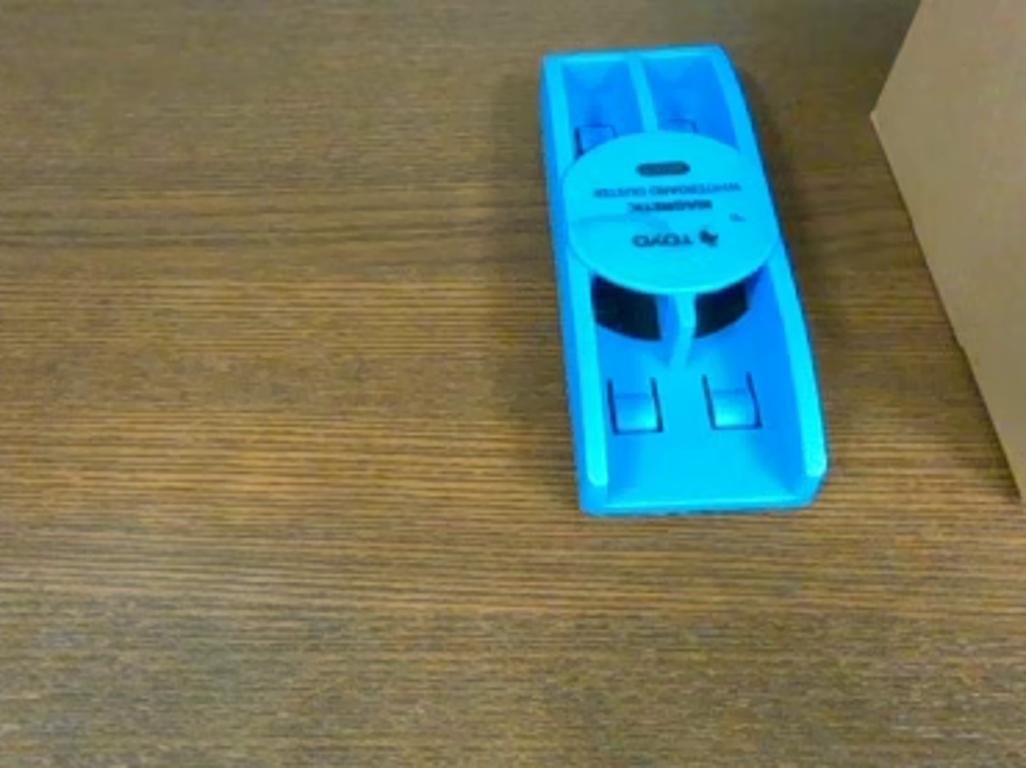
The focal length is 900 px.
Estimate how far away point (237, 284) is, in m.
0.244
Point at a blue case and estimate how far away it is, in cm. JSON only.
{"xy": [697, 406], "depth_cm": 20.7}
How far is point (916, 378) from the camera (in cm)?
22.1
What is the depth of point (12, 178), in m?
0.268
